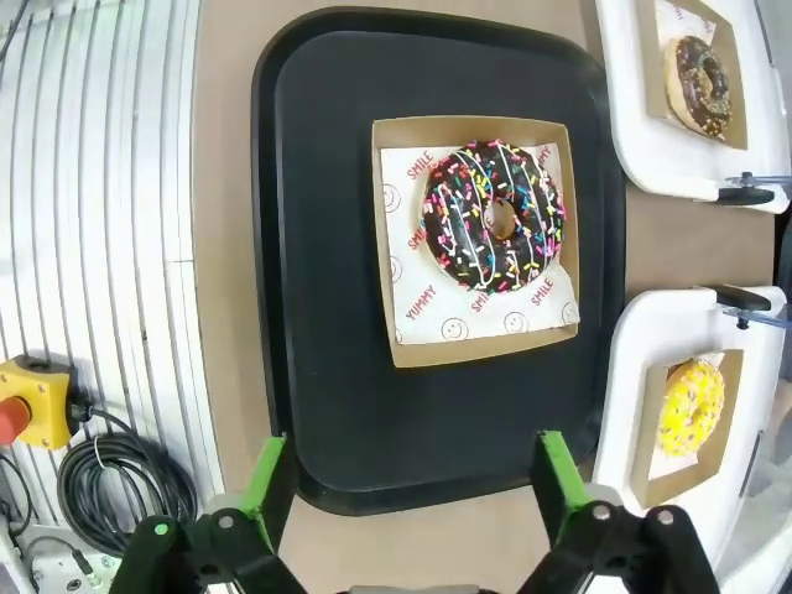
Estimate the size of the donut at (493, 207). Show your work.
Real size ≈ 9.1 cm
Edge pixels: (448, 157), (535, 276)
Apparent size = √((535 − 448)² + (276 − 157)²) = 147 px
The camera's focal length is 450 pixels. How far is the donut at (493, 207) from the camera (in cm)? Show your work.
Distance = focal length × real size ÷ apparent size = 450 × 9.1 ÷ 147 = 27.9 cm
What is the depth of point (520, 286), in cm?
27.2
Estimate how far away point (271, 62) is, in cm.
23.7
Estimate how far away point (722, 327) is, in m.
0.32
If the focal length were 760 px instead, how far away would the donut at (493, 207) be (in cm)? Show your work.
Distance = focal length × real size ÷ apparent size = 760 × 9.1 ÷ 147 = 47.0 cm
